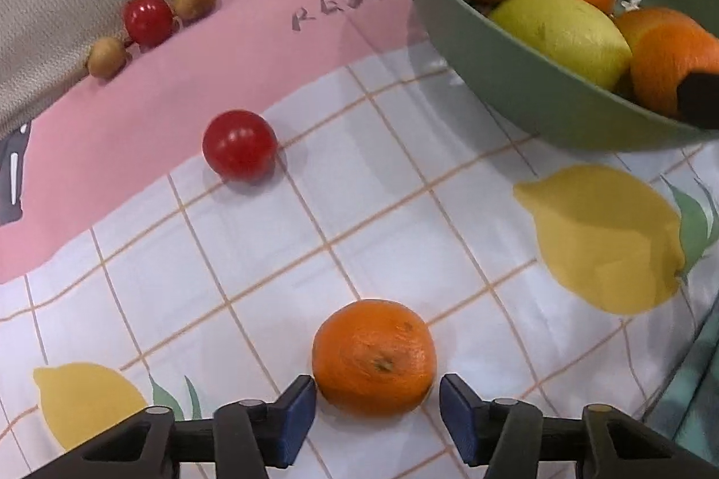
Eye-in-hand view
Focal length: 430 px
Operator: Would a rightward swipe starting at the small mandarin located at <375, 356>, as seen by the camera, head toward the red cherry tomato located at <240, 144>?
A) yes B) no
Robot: B) no
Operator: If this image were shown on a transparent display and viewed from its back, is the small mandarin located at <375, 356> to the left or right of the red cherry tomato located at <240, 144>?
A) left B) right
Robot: A) left
